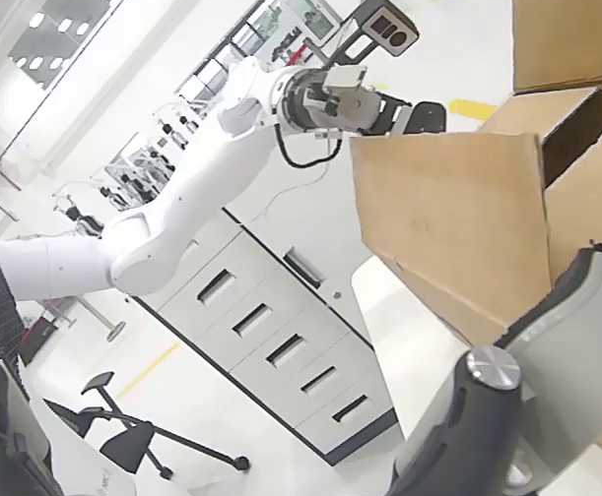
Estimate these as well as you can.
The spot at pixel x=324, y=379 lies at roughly 1.26 metres from the camera.
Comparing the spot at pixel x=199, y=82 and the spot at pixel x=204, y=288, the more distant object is the spot at pixel x=199, y=82.
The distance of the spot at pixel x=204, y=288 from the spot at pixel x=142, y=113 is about 4.40 metres.
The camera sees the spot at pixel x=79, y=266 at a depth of 0.65 metres.
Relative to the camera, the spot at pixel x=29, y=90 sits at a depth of 4.98 metres.
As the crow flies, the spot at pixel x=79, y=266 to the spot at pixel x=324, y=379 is 0.78 metres.
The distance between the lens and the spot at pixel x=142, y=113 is 5.00 metres.
